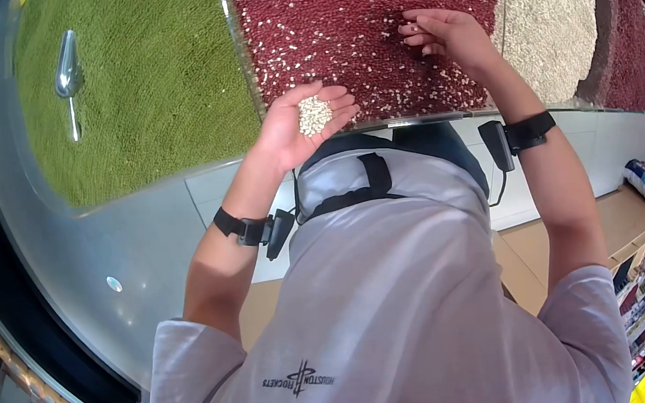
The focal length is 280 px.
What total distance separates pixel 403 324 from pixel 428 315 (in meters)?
0.03

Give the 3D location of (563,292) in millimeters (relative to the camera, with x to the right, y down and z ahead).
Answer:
(247, 92, 190)

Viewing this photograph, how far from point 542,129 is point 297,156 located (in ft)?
1.05

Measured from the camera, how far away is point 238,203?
0.35 meters

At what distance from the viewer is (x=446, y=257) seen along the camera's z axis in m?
0.26

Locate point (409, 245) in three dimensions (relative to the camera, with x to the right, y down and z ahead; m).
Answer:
(0.088, 0.045, 0.268)

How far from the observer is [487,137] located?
310 mm

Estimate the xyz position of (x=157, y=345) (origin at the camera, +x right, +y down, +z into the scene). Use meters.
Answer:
(-0.182, 0.148, 0.225)

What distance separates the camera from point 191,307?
32.3 cm

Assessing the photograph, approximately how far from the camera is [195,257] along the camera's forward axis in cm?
34.8

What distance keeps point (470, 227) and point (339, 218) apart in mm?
172

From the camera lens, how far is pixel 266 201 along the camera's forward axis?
36.5 centimetres

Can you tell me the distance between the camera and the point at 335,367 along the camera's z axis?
18.3cm

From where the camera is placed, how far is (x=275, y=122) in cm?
32.4

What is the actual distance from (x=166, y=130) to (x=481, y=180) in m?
0.61

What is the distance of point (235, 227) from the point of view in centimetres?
33.2

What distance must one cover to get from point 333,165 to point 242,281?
242mm
